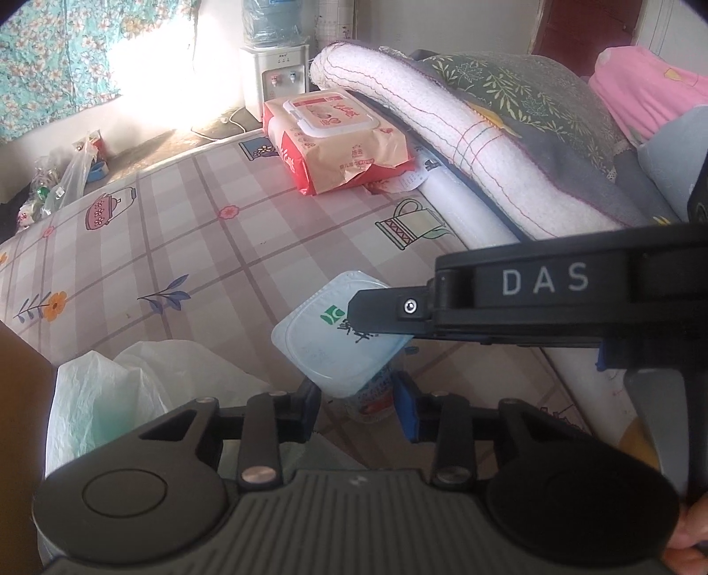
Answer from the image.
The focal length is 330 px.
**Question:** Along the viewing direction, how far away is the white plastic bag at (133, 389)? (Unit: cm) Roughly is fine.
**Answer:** Somewhere near 10 centimetres.

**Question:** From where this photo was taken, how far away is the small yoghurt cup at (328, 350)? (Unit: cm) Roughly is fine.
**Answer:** Approximately 14 centimetres.

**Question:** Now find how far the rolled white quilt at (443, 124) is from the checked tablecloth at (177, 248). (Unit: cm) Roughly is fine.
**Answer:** I'd say 27 centimetres.

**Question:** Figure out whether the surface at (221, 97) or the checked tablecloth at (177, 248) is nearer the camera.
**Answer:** That's the checked tablecloth at (177, 248).

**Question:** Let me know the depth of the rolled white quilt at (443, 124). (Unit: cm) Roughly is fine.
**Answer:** I'd say 27 centimetres.

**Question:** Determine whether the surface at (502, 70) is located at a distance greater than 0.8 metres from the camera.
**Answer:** no

